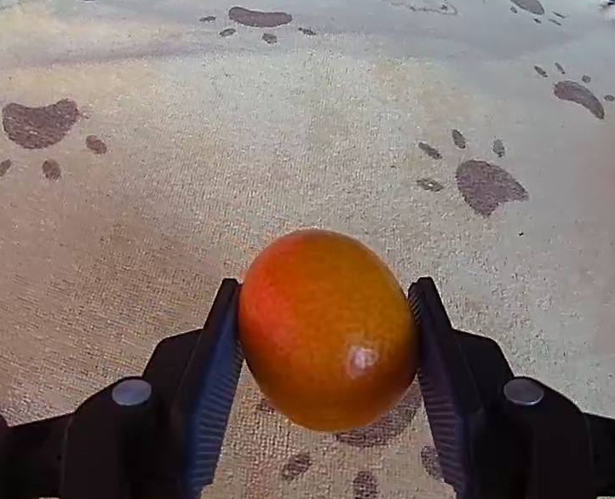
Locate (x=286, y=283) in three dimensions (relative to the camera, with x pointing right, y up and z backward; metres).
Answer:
(-0.004, -0.007, -0.104)

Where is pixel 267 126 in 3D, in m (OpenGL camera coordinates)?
(-0.021, 0.063, -0.264)

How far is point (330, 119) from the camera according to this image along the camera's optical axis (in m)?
0.276

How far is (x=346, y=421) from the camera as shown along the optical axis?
0.105 meters

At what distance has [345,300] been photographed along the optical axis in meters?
0.101

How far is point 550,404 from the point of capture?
0.077 m

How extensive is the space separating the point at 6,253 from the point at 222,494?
4.95 inches

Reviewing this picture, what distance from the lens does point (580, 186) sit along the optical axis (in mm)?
289

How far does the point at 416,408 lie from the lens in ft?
0.622

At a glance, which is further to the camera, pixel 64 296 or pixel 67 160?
pixel 67 160

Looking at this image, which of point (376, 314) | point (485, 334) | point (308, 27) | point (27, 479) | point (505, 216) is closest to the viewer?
point (27, 479)

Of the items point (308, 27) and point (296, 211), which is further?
point (308, 27)

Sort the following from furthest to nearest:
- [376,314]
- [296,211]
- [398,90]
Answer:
1. [398,90]
2. [296,211]
3. [376,314]

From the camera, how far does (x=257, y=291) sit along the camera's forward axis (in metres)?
0.107

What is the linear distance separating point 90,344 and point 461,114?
24.5cm

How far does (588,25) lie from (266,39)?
36.0 cm

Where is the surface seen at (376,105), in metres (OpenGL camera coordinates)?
(0.039, 0.081, -0.288)

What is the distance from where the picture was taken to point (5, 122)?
23.0 cm

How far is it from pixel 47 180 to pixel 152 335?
0.092 meters

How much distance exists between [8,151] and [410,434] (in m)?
0.215

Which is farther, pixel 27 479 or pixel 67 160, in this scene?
pixel 67 160

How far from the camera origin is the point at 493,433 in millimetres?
77
